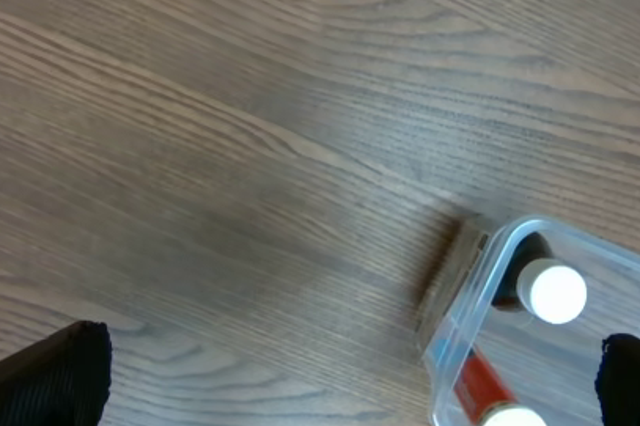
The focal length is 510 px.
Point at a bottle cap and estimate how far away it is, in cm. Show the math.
Pixel: (554, 294)
Edges: (520, 275), (584, 307)
Span in pixels = sqrt((584 - 520)^2 + (307 - 275)^2) = 72 px
Real span ≈ 3.5 cm
Distance from the camera = focal length * real span / span in pixels = 510 * 3.5 / 72 = 24.8 cm
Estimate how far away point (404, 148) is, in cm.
36.2
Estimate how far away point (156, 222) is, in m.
0.348
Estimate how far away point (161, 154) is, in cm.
34.7
